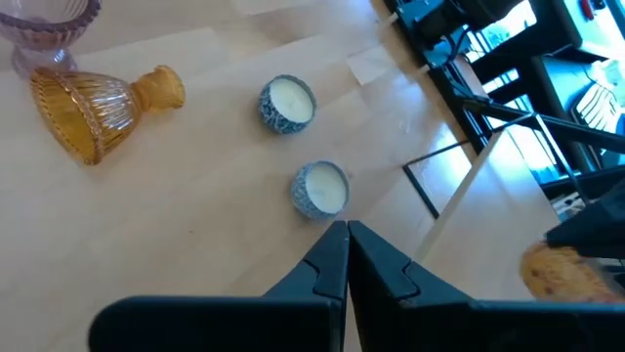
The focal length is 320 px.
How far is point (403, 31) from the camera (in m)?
0.574
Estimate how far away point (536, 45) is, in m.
0.785
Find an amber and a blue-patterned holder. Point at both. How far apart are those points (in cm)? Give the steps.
Amber: at (92, 107), depth ≈ 20.9 cm
Blue-patterned holder: at (287, 127), depth ≈ 33.5 cm
Difference in the image plane ≈ 12.0 cm
Depth difference = 33.5 − 20.9 = 12.6 cm
Straight-line distance = √(difference in the image plane² + depth difference²) = √(12.0² + 12.6²) = 17.4 cm
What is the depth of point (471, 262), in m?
0.244
